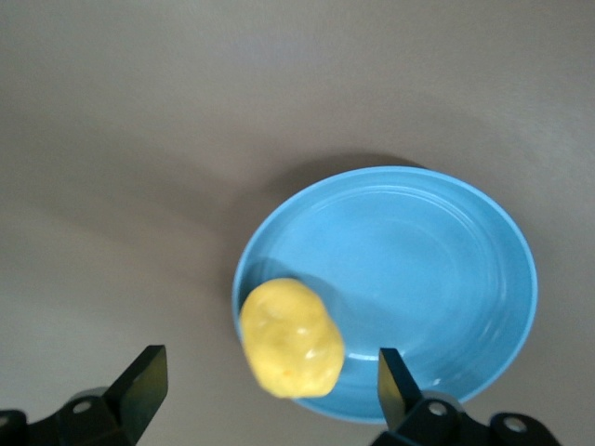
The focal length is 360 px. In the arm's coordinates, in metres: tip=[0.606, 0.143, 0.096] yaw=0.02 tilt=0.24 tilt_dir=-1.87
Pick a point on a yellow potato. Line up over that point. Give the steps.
Yellow potato: pixel (291, 336)
Where the gripper would land: (288, 288)
Gap right in the picture ≈ 0.002 m
Gap up in the picture ≈ -0.025 m
Picture right, in the arm's axes = (cos(yaw), sin(yaw)) = (cos(0.02), sin(0.02)) = (1.000, 0.020)
Picture up, in the arm's axes = (-sin(yaw), cos(yaw)) = (-0.020, 1.000)
Move = gap right × picture right + gap up × picture up = 0.002 × (1.000, 0.020) + (-0.025) × (-0.020, 1.000) = (0.003, -0.025) m
Goal = tip + move = (0.606, 0.143) + (0.003, -0.025) = (0.609, 0.118) m
Distance to move = √(0.003² + (-0.025)²) = 0.025 m
Lined up to begin with (within 0.02 m)? 0.025 ≥ 0.02, so no
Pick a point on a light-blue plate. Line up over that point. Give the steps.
Light-blue plate: pixel (418, 269)
Where the gripper would land: (288, 288)
Gap right in the picture ≈ 0.087 m
Gap up in the picture ≈ -0.003 m
Picture right, in the arm's axes = (cos(yaw), sin(yaw)) = (cos(0.02), sin(0.02)) = (1.000, 0.020)
Picture up, in the arm's axes = (-sin(yaw), cos(yaw)) = (-0.020, 1.000)
Move = gap right × picture right + gap up × picture up = 0.087 × (1.000, 0.020) + (-0.003) × (-0.020, 1.000) = (0.087, -0.001) m
Goal = tip + move = (0.606, 0.143) + (0.087, -0.001) = (0.693, 0.142) m
Distance to move = √(0.087² + (-0.001)²) = 0.087 m
Lined up to begin with (within 0.02 m)? 0.087 ≥ 0.02, so no
